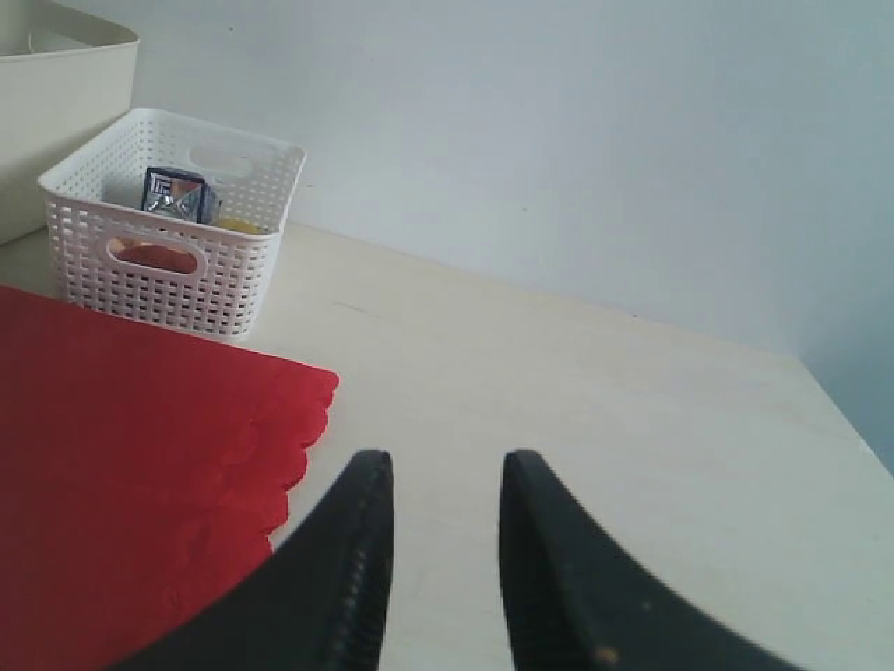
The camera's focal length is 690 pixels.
the white lattice basket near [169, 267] from gripper fingertips - 38.1cm.
